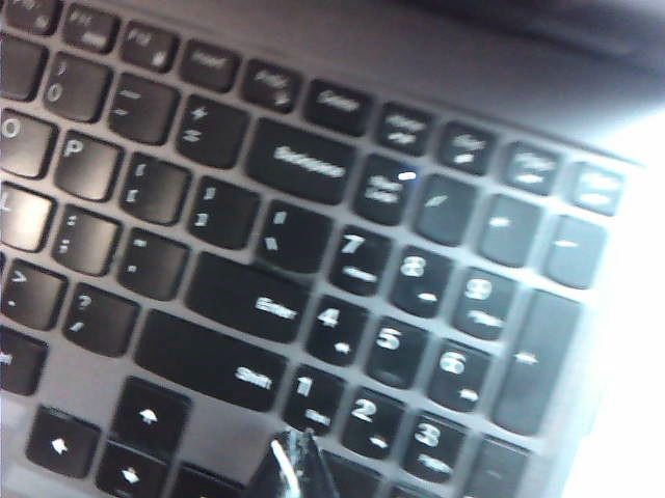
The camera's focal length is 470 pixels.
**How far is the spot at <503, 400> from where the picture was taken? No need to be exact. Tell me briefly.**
4 inches or so.

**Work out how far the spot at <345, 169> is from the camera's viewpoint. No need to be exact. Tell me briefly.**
About 5 inches.

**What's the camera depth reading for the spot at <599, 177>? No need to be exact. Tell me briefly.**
Looks like 4 inches.

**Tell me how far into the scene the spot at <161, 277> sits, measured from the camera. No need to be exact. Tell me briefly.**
5 inches from the camera.

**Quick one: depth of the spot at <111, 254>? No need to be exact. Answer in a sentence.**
The spot at <111, 254> sits about 5 inches away.

